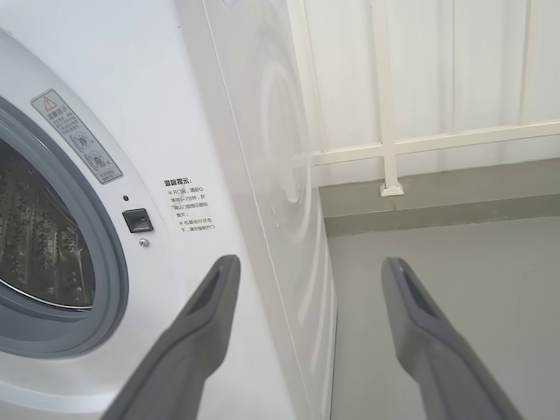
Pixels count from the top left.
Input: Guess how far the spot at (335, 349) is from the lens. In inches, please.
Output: about 28.8 in
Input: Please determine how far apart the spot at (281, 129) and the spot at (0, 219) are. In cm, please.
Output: about 41.0 cm
